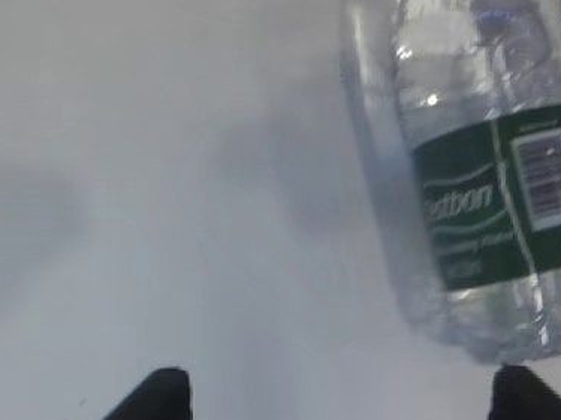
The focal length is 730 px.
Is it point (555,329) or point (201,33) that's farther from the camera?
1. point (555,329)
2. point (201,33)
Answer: 2
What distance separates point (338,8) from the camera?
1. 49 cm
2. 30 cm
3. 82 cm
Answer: 2
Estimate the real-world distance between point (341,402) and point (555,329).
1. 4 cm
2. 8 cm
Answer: 2
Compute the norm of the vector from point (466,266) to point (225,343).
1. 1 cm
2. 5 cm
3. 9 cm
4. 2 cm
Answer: 3
